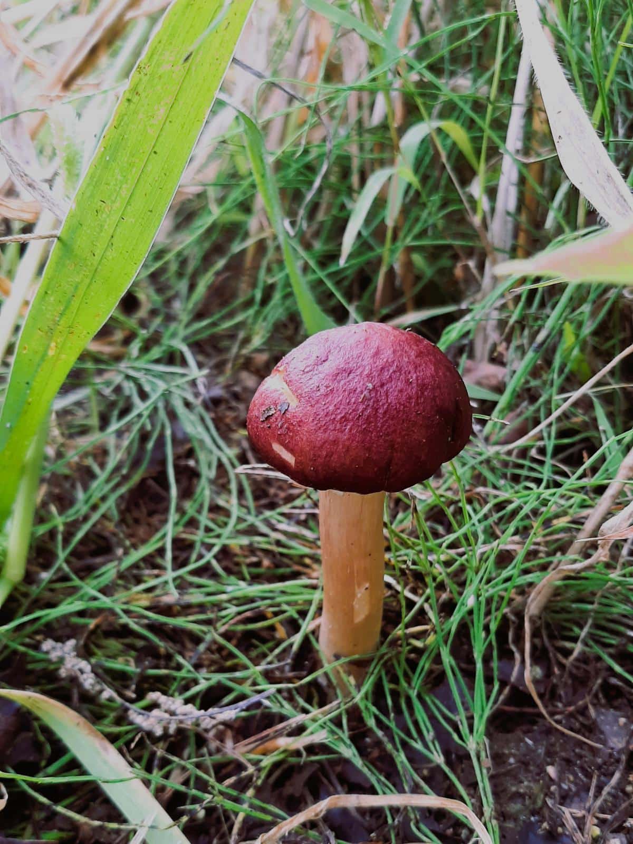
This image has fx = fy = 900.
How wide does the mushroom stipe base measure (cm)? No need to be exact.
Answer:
2
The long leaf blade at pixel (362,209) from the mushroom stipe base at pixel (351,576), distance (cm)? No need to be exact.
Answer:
15
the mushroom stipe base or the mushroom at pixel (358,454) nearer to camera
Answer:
mushroom
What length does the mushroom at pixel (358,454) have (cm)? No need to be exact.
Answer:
11
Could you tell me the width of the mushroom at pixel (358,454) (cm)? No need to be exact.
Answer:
6
